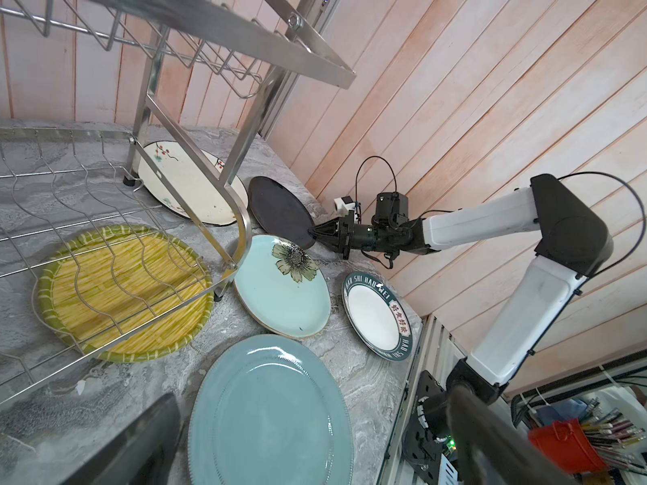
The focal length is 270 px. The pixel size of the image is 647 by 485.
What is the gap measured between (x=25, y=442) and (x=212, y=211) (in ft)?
1.147

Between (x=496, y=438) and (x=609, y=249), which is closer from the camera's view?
(x=496, y=438)

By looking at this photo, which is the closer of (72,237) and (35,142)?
(72,237)

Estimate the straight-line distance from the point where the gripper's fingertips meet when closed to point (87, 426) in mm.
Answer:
285

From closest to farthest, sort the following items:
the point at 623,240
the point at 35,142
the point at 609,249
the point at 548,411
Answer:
the point at 609,249
the point at 35,142
the point at 623,240
the point at 548,411

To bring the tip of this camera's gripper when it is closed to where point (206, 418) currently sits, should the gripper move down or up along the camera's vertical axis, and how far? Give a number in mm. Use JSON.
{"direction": "down", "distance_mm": 127}

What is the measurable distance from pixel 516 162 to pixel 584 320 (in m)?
0.371

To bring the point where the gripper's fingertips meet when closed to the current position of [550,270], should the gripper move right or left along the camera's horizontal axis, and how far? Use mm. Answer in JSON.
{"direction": "right", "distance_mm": 314}

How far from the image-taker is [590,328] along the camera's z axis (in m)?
0.639

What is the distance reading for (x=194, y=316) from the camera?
348mm

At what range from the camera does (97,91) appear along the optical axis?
0.460 m

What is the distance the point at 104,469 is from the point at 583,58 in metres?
0.815

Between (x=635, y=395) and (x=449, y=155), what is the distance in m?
0.635

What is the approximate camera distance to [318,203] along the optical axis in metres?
0.777

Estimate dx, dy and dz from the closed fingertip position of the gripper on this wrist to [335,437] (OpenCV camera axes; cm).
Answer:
(2.0, 19.9, 27.7)

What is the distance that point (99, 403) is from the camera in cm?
25.6

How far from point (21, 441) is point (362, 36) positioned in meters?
0.861

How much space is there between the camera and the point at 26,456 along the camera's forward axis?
210mm

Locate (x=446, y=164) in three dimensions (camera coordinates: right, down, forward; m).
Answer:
(0.300, -0.178, 0.687)

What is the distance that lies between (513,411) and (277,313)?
0.686m

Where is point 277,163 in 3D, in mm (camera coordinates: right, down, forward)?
(-133, -207, 774)

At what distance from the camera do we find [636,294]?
23.21 inches

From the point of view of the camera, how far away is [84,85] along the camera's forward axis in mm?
441

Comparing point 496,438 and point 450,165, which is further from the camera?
point 450,165

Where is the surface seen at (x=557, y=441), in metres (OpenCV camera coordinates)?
(0.542, 0.430, 0.640)

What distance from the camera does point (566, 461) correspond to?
24.57 inches

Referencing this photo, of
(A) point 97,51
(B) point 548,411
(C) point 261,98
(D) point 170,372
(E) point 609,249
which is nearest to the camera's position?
(C) point 261,98
